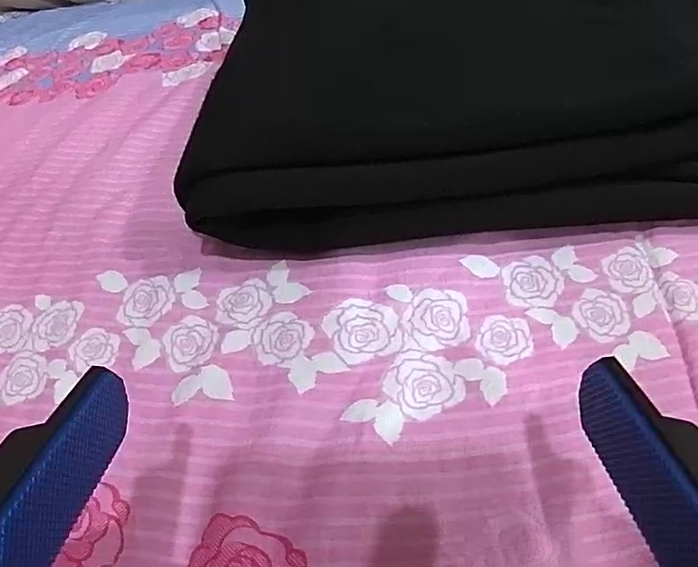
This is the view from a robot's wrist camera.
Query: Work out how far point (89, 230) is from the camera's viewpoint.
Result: 239 mm.
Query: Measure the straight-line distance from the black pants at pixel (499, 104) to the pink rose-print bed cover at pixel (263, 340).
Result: 121 mm.
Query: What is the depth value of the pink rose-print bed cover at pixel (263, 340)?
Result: 191 mm.
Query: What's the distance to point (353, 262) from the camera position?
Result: 214 mm.
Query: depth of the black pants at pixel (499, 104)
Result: 195 mm.
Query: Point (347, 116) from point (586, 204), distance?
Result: 99 mm.
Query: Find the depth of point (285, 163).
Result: 196 mm.
